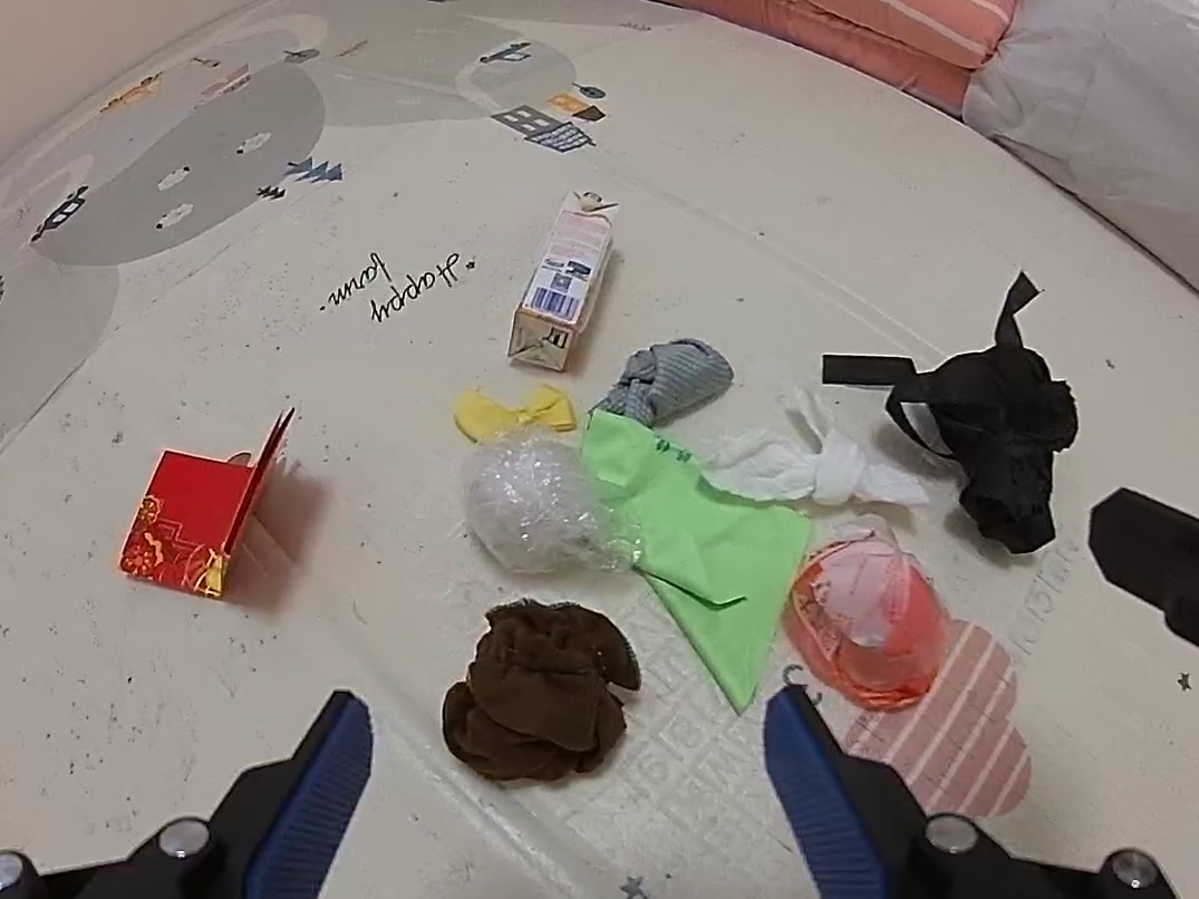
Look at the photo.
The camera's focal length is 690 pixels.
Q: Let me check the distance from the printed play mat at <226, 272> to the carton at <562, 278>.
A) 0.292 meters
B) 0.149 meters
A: A) 0.292 meters
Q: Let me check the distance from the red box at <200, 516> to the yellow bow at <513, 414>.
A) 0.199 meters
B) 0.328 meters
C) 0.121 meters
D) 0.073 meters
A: A) 0.199 meters
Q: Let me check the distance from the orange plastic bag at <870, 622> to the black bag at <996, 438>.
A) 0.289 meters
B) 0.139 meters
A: B) 0.139 meters
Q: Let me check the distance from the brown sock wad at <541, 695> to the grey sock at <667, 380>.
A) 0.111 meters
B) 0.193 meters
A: B) 0.193 meters
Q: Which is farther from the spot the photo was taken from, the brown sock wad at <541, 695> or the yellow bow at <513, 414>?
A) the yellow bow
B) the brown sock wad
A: A) the yellow bow
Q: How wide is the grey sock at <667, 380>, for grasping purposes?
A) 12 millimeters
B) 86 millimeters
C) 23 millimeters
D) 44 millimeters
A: D) 44 millimeters
